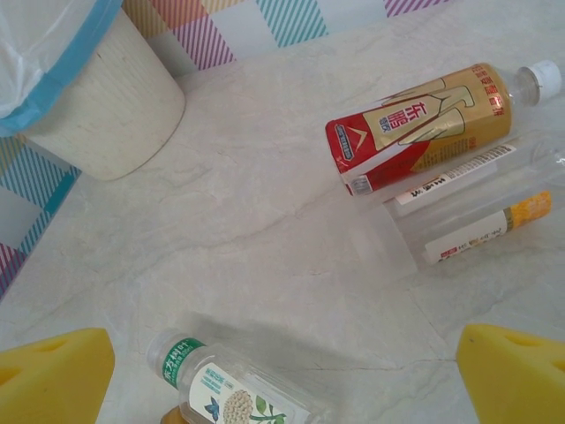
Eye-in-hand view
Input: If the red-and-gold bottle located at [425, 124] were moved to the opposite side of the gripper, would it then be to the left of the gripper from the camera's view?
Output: yes
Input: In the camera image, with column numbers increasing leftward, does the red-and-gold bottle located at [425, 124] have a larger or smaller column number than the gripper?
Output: smaller
